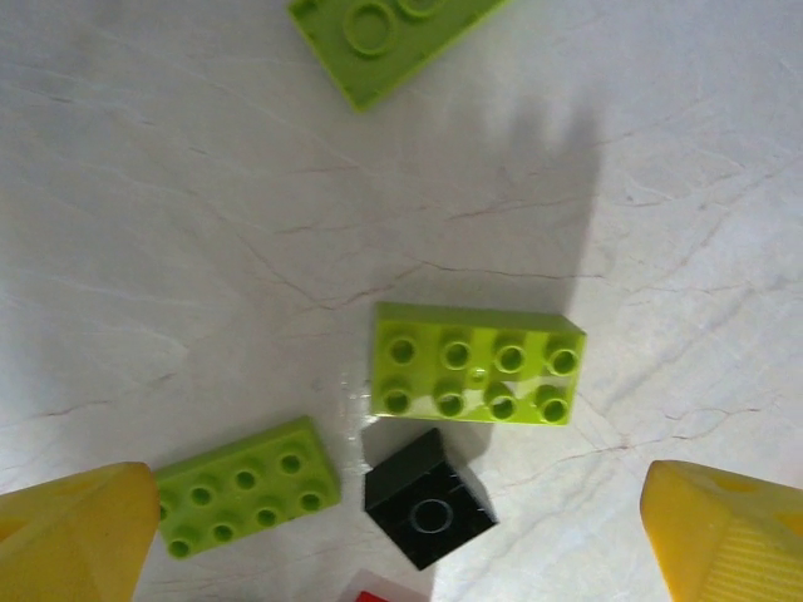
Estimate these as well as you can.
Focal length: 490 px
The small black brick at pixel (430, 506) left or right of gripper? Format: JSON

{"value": "right"}

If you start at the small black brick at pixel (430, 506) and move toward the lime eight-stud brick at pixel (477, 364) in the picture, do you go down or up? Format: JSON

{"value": "up"}

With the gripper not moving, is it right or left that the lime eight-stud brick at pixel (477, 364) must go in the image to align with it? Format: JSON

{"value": "left"}

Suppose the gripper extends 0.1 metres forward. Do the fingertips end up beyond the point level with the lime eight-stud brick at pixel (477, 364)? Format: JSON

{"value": true}

